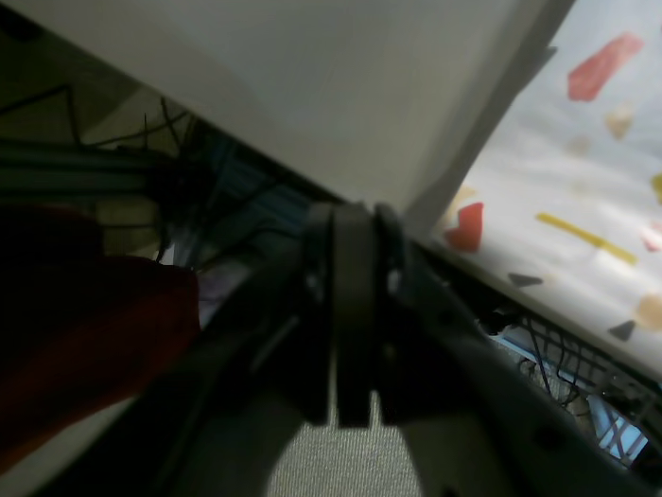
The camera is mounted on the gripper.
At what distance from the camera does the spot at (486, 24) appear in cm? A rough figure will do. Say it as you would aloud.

fifteen centimetres

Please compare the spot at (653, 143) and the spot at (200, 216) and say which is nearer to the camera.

the spot at (653, 143)

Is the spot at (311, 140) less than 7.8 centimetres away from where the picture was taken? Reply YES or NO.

NO

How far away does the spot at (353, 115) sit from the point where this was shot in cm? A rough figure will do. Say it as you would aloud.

sixteen centimetres

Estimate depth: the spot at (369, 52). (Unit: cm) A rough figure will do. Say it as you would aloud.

fifteen centimetres

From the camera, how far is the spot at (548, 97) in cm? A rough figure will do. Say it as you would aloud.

fourteen centimetres

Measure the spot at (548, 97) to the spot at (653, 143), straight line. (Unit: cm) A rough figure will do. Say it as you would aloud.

three centimetres

